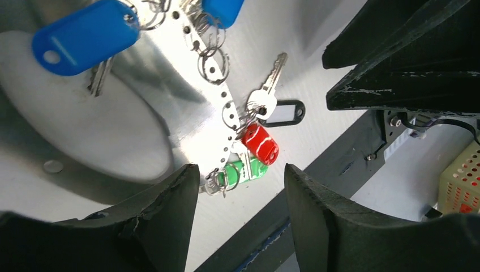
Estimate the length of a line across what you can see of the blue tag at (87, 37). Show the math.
Actual size ≈ 4.8 cm
Endpoints: (38, 62), (134, 14)
Size in pixels = √((134 − 38)² + (62 − 14)²) = 107 px
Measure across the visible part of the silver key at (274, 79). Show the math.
Actual size ≈ 4.4 cm
Endpoints: (260, 106), (287, 55)
Size in pixels = √((287 − 260)² + (106 − 55)²) = 58 px
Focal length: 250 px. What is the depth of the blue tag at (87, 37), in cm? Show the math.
Distance from the camera = focal length × actual size ÷ size in pixels = 250 × 4.8 ÷ 107 = 11.2 cm
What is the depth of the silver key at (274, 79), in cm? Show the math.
Distance from the camera = focal length × actual size ÷ size in pixels = 250 × 4.4 ÷ 58 = 19.0 cm
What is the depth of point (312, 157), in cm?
26.5
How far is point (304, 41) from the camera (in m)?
0.192
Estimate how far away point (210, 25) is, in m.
0.150
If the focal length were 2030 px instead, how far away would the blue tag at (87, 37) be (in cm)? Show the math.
Distance from the camera = focal length × actual size ÷ size in pixels = 2030 × 4.8 ÷ 107 = 91.1 cm
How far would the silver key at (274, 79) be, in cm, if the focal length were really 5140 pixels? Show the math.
Distance from the camera = focal length × actual size ÷ size in pixels = 5140 × 4.4 ÷ 58 = 389.9 cm
